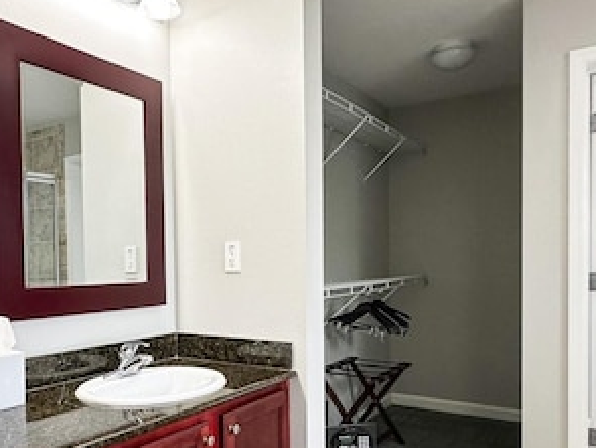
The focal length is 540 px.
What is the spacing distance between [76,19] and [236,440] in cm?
155

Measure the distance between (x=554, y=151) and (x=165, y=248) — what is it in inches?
72.9

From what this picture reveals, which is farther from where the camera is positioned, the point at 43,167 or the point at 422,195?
the point at 422,195

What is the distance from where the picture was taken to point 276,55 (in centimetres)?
206

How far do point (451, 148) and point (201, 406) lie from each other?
141 inches

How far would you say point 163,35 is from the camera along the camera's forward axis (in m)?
2.29

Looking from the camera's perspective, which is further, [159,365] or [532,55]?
[532,55]

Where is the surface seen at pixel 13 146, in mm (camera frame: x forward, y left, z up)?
(1600, 897, 240)

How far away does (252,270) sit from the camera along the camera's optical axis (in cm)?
206

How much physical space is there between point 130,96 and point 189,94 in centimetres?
26

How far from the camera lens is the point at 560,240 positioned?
108 inches

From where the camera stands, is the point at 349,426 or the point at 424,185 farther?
the point at 424,185

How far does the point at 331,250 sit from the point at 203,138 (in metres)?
1.76

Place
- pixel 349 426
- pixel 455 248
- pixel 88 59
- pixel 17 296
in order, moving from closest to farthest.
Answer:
1. pixel 17 296
2. pixel 88 59
3. pixel 349 426
4. pixel 455 248

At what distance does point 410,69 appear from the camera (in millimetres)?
3945

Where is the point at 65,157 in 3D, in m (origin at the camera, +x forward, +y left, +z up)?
(1.81, 0.82, 0.23)

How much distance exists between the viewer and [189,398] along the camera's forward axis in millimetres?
1509

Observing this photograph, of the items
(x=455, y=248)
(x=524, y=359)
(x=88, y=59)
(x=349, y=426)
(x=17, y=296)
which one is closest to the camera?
(x=17, y=296)

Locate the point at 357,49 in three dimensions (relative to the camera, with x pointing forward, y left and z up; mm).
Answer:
(3537, -317, 1039)

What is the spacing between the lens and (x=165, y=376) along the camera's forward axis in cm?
188

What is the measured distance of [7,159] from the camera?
158 centimetres

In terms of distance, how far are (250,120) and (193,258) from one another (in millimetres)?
593

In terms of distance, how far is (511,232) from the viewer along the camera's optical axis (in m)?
4.33
